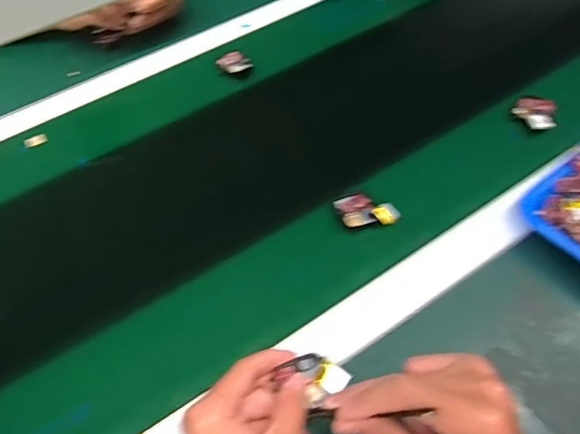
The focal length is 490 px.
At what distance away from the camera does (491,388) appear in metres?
0.33

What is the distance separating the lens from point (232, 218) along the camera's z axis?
0.66 metres

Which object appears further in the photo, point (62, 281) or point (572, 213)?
point (62, 281)

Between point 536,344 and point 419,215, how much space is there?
5.68 inches

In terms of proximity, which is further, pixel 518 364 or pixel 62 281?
pixel 62 281

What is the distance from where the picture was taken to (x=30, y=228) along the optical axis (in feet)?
1.99

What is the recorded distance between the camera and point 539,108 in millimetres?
603

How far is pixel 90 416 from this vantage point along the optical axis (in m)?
0.45

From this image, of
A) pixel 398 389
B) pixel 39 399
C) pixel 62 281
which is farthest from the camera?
pixel 62 281

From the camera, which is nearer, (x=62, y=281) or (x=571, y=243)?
(x=571, y=243)

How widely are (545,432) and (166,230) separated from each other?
44.1 cm

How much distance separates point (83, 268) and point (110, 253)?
0.130 ft

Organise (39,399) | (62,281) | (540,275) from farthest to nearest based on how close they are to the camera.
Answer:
1. (62,281)
2. (540,275)
3. (39,399)

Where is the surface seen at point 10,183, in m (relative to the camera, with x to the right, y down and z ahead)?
(-0.354, -0.041, 0.566)

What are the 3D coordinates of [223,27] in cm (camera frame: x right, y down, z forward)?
(-10.4, -29.3, 71.6)

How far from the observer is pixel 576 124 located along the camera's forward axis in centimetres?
76.8

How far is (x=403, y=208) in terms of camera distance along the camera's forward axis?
532mm

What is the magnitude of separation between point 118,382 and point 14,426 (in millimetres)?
96

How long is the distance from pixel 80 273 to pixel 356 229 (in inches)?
14.14

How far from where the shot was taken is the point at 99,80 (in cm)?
64.5

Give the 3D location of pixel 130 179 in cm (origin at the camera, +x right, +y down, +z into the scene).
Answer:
(-22.0, -5.2, 63.7)

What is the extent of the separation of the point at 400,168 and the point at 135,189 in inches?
13.36

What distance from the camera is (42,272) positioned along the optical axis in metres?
0.61
